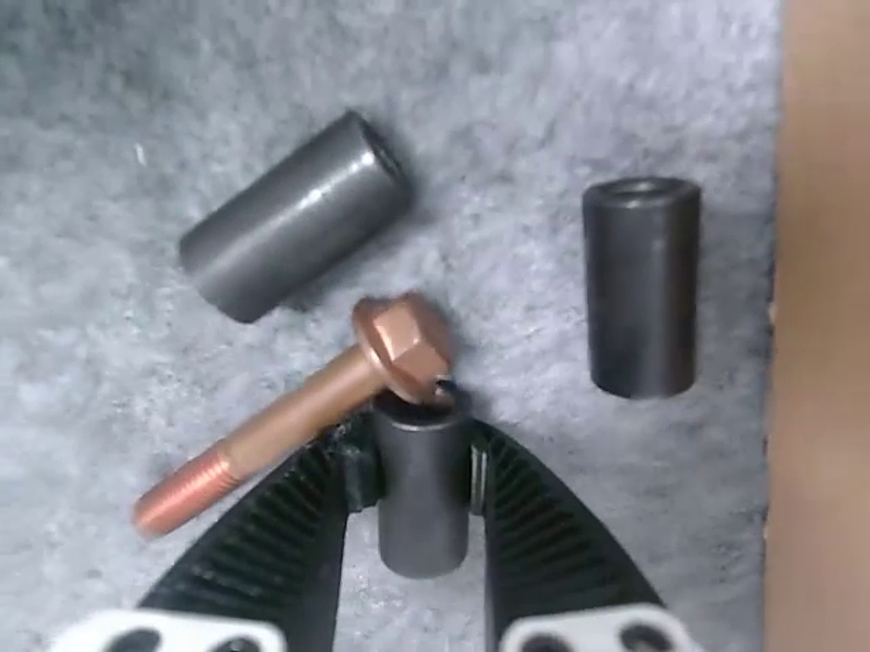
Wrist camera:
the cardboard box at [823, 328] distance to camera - 10 cm
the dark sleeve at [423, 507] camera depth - 11 cm
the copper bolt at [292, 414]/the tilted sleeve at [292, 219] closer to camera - the tilted sleeve
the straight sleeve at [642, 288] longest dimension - 4 cm
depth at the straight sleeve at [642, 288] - 10 cm
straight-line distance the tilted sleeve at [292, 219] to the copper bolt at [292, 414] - 4 cm
